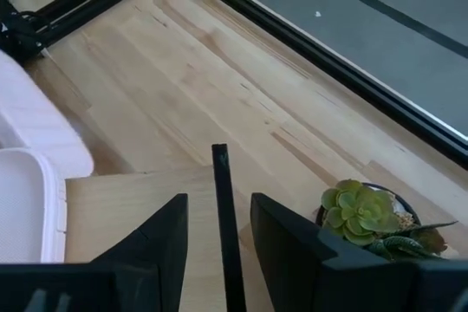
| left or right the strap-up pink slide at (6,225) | Left. |
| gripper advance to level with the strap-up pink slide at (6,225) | 71 mm. |
